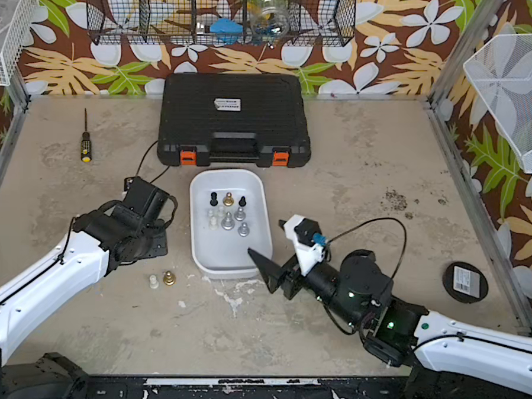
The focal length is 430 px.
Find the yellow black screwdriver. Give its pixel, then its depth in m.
(86, 140), 1.112 m
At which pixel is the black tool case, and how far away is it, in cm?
(226, 118), 110.7 cm
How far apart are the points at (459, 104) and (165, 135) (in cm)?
79.9
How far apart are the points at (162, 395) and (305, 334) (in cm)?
28.9
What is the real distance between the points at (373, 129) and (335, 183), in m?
0.22
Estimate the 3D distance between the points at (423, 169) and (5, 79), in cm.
97.7
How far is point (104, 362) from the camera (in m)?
0.81
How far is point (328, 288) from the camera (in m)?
0.67
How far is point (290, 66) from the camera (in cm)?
118.1
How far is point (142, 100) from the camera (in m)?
1.26
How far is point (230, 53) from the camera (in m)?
1.15
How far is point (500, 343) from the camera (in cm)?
51.8
